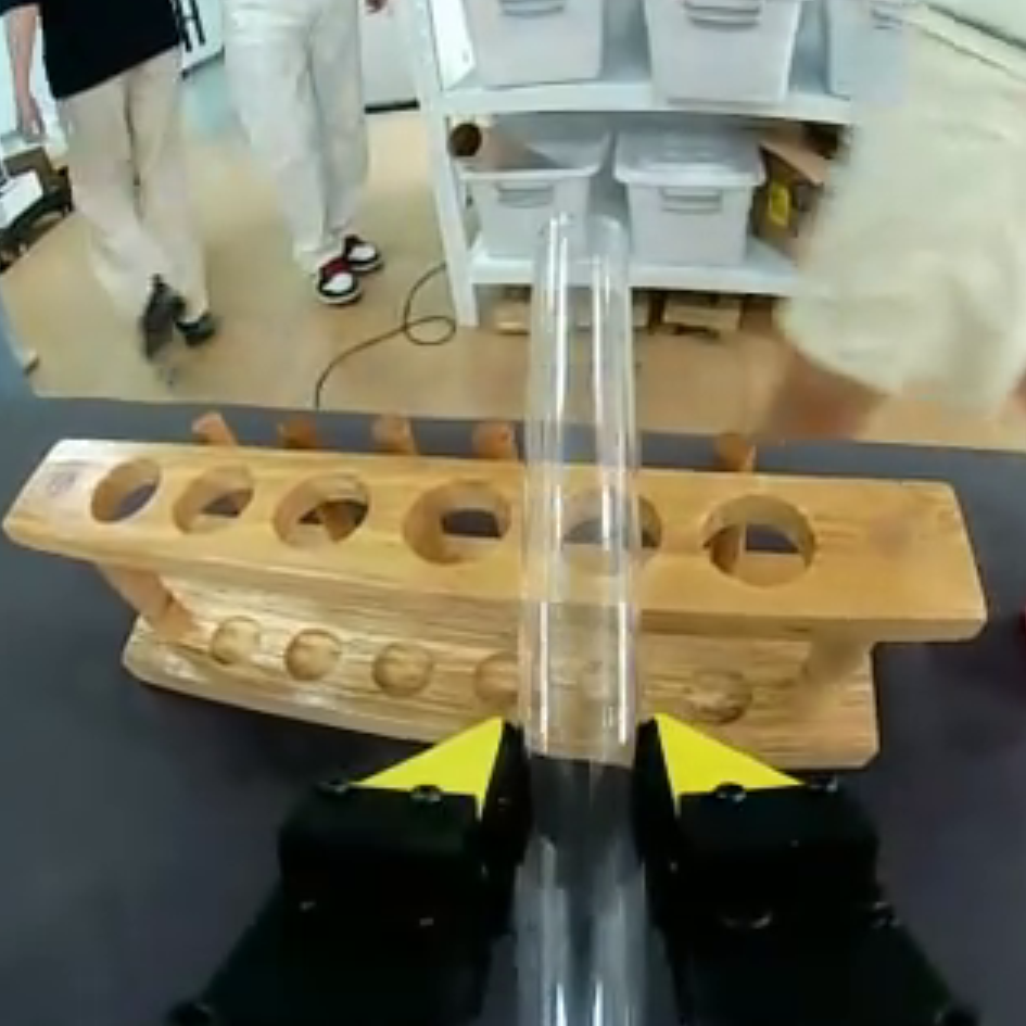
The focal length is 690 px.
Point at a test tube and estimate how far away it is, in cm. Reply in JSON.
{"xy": [581, 923], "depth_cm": 9.1}
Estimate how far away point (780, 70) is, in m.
1.011
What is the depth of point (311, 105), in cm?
136.4
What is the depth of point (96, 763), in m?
0.173
